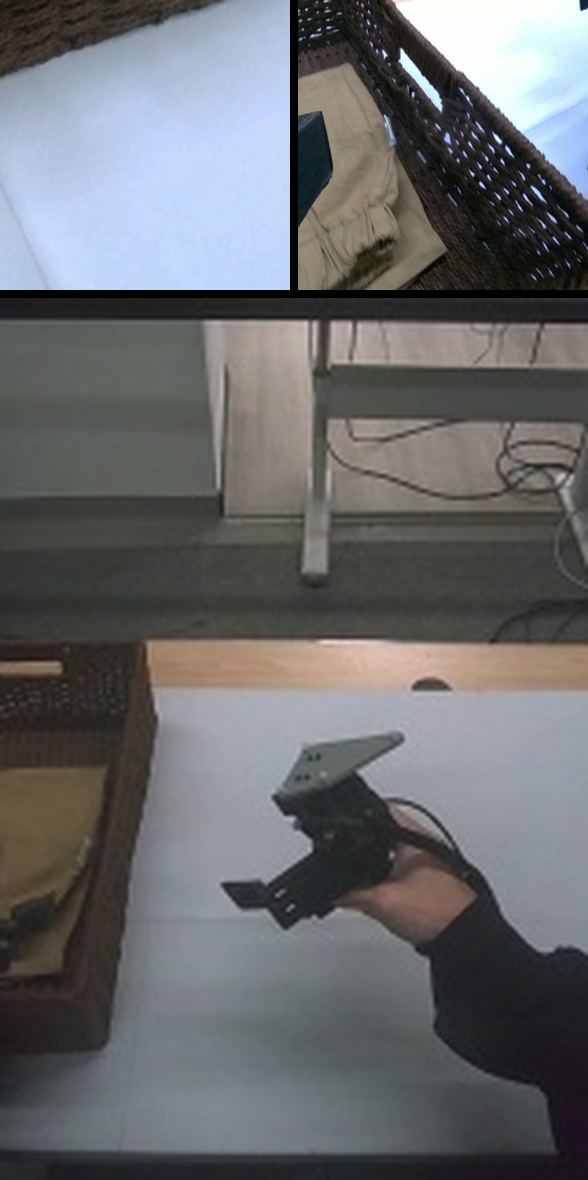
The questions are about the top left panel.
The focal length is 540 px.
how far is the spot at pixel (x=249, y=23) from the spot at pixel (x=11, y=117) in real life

~137 mm.

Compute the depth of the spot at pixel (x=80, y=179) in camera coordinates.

~242 mm.

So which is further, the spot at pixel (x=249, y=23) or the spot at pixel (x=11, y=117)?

The spot at pixel (x=249, y=23).

